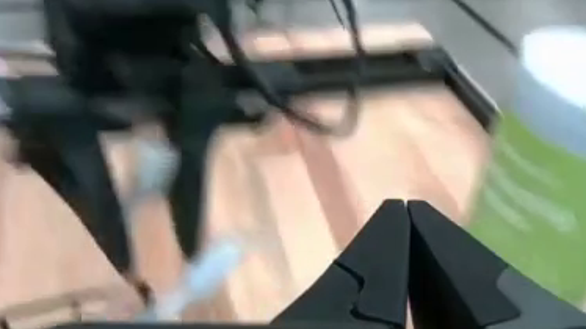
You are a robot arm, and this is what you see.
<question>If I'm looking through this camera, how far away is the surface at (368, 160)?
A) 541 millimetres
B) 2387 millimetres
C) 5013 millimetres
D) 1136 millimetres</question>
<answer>A</answer>
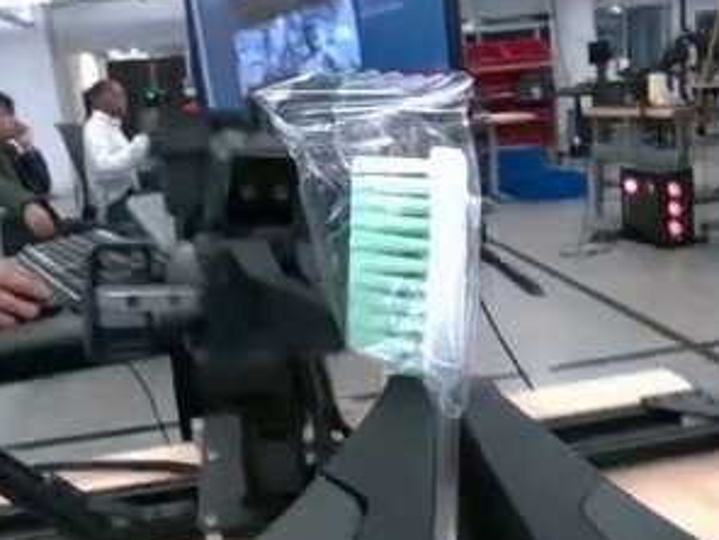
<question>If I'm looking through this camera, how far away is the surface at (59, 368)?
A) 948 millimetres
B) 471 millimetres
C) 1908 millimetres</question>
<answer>A</answer>
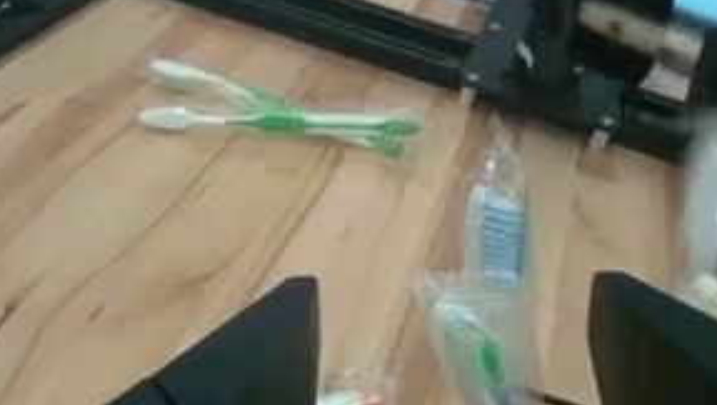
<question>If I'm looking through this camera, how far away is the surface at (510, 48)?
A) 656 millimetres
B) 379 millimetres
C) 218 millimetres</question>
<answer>A</answer>
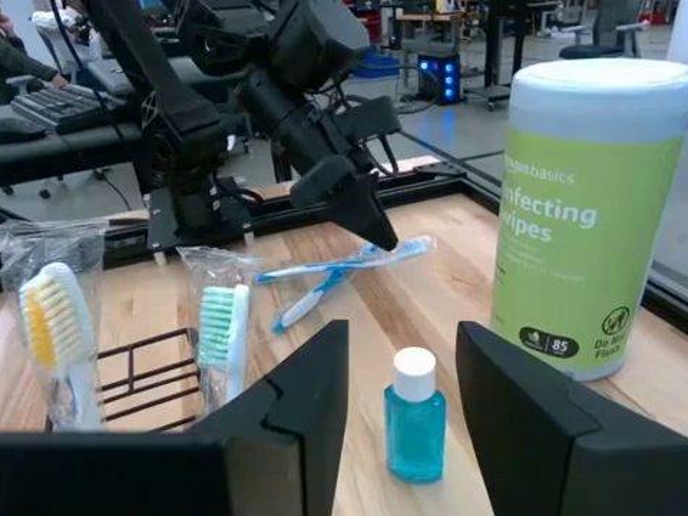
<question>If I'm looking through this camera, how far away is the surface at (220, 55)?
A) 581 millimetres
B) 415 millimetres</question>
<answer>B</answer>
